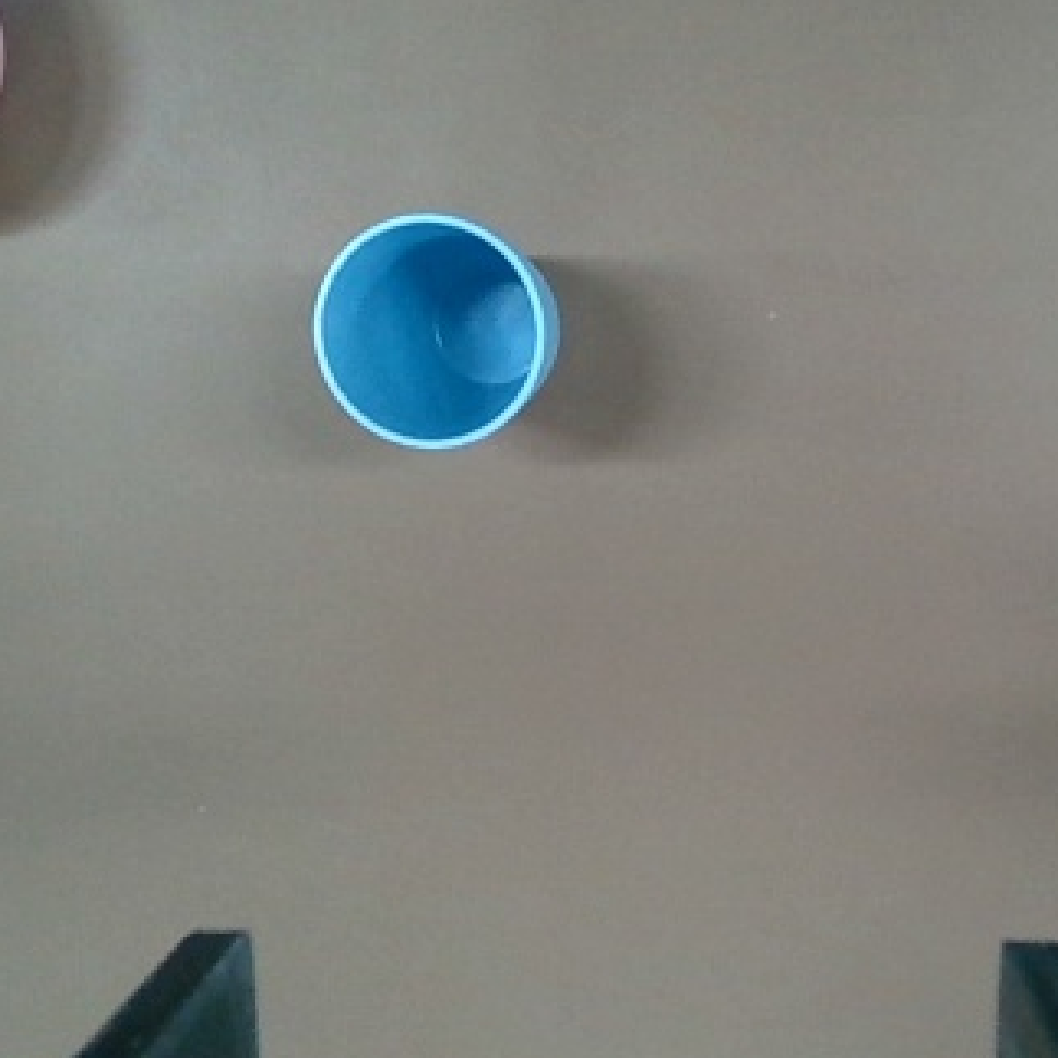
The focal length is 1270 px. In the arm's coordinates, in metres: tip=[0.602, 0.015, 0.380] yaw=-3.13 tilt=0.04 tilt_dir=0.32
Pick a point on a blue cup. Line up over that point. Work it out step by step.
Blue cup: pixel (434, 316)
Where the gripper would land: (721, 534)
Gap right in the image ≈ -0.118 m
Gap up in the image ≈ 0.093 m
Image right, in the arm's axes = (cos(yaw), sin(yaw)) = (cos(-3.13), sin(-3.13)) = (-1.000, -0.012)
Image up, in the arm's axes = (-sin(yaw), cos(yaw)) = (0.012, -1.000)
Move = gap right * image right + gap up * image up = -0.118 * (-1.000, -0.012) + 0.093 * (0.012, -1.000) = (0.119, -0.092) m
New position = tip + move = (0.602, 0.015) + (0.119, -0.092) = (0.721, -0.077) m
Length of the move = sqrt(0.119^2 + (-0.092)^2) = 0.150 m
Already lined up (within 0.02 m)? 0.150 >= 0.02, so no
